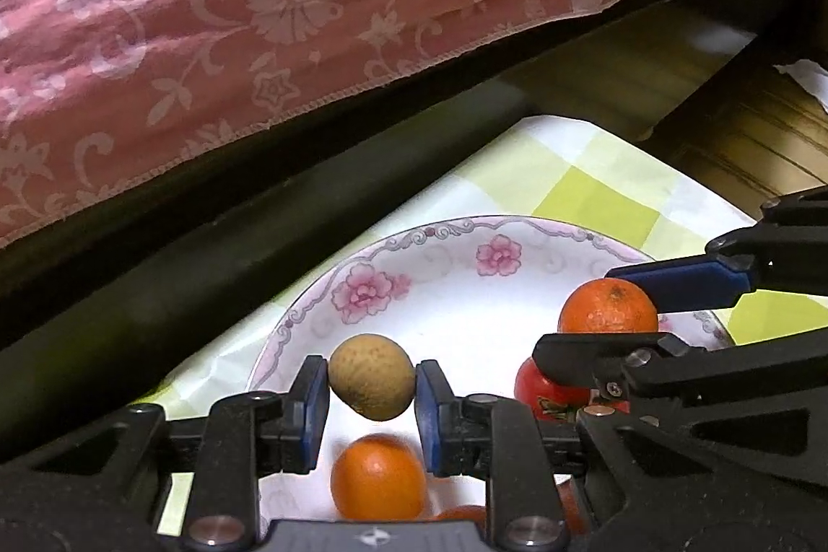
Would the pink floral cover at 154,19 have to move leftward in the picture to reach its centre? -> no
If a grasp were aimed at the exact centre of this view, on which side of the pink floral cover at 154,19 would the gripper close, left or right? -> right
